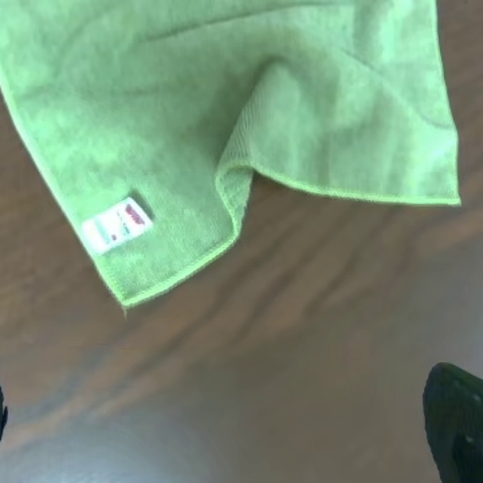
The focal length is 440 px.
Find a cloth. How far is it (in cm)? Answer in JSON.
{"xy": [176, 95], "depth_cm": 27.1}
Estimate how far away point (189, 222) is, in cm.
26.2
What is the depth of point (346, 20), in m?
0.287
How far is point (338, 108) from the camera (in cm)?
27.3
